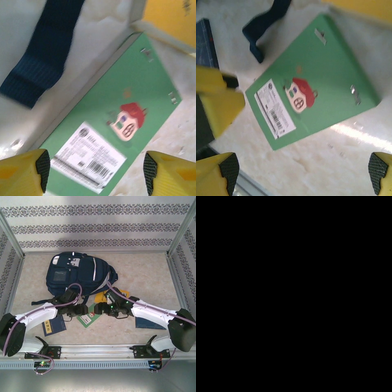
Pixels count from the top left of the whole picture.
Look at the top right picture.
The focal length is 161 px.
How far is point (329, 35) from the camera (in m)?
0.13
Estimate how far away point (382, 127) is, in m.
0.14
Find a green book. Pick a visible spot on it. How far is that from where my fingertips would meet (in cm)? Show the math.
Where the fingertips would meet: at (304, 160), depth ~ 9.3 cm
Green book: at (315, 85), depth ~ 15.1 cm
Forward = object depth - fingertip depth = 15.1 - 9.3 = 5.8 cm
Right of the fingertips ~ 1.1 cm
Down from the fingertips ~ -4.8 cm
Total distance = sqrt(forward**2 + right**2 + down**2) = sqrt(5.8**2 + 1.1**2 + (-4.8)**2) = 7.6 cm
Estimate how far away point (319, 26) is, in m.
0.14
